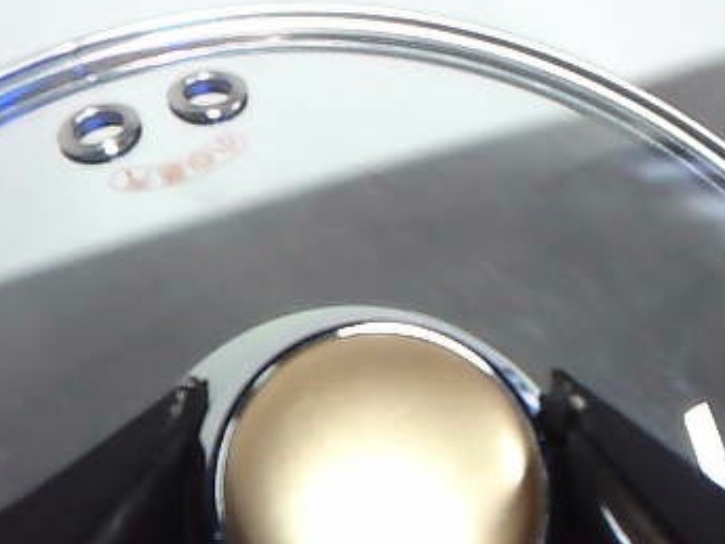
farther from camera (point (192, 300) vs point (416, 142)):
point (416, 142)
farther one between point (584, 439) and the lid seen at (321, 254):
lid seen at (321, 254)
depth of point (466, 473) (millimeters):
98
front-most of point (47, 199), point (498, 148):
point (47, 199)
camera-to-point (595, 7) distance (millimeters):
1041
